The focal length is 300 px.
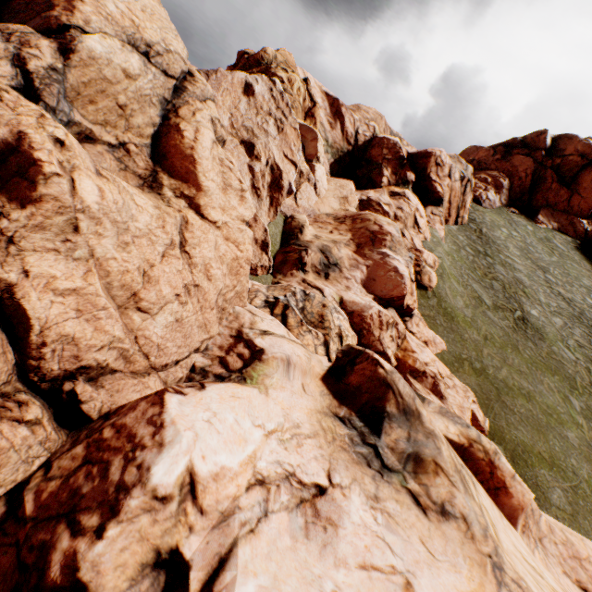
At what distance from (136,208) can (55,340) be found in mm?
3155

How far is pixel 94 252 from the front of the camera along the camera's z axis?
19.5 feet

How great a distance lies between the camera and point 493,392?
15.7m

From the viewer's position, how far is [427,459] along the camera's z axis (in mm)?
7594

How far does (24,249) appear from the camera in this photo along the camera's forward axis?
5.16m

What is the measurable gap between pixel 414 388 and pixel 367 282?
5.18m

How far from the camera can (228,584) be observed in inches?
154

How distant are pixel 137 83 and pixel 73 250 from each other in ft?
14.2

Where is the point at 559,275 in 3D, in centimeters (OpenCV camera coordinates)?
(2560, -202, 2880)

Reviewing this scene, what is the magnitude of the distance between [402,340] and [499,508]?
6.70m

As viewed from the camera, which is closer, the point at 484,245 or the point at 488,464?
the point at 488,464

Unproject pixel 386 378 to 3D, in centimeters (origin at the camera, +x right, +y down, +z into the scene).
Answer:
(276, 253, 906)

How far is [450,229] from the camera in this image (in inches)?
1078

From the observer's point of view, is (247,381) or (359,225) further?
(359,225)

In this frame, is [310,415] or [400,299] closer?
[310,415]

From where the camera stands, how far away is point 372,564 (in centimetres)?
497

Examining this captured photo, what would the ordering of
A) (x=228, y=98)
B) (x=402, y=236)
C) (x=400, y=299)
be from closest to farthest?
(x=228, y=98), (x=400, y=299), (x=402, y=236)

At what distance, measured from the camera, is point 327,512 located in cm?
566

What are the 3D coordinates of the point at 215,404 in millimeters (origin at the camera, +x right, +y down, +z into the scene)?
(-1628, 2212, 6023)

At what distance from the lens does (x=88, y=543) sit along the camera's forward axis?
3756 mm

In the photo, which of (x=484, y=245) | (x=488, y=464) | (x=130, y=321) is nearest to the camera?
(x=130, y=321)

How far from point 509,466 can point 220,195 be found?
40.5ft

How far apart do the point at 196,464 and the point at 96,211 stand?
509 cm
